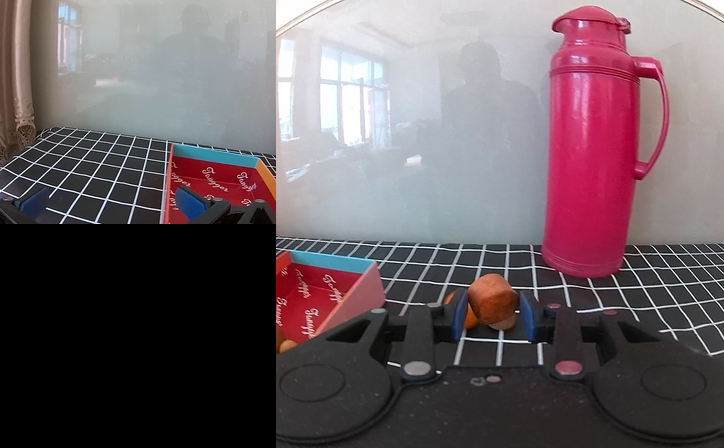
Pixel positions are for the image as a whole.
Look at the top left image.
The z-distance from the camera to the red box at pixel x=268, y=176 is 0.24 m.
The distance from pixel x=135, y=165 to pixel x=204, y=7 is 0.43 m.
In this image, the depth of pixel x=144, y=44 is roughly 0.48 m.
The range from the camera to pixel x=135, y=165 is 0.34 m.
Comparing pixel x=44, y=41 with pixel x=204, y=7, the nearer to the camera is pixel x=204, y=7.
